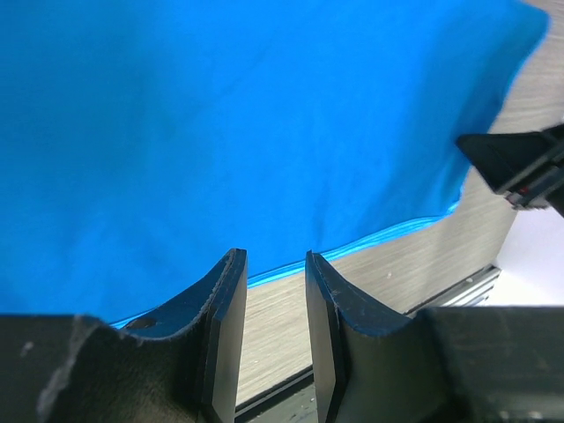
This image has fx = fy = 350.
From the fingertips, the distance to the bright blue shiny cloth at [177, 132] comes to 9.7 centimeters.
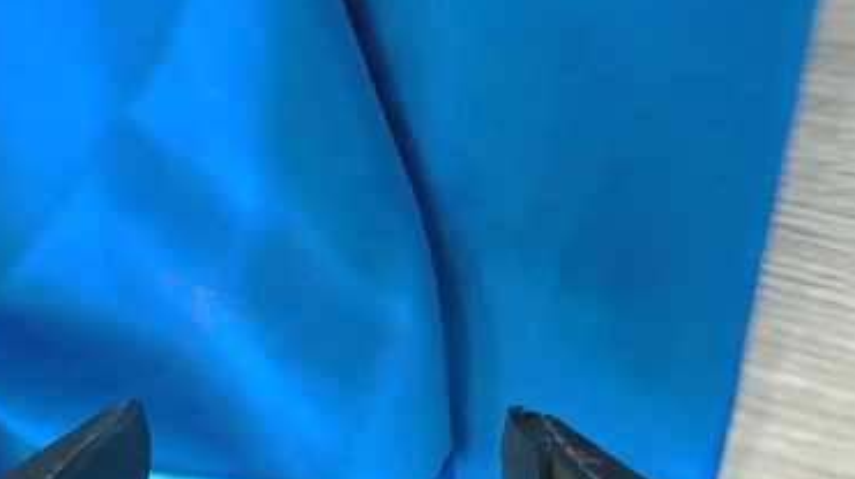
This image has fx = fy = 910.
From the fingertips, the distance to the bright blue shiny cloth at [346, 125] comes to 5.9 centimeters.
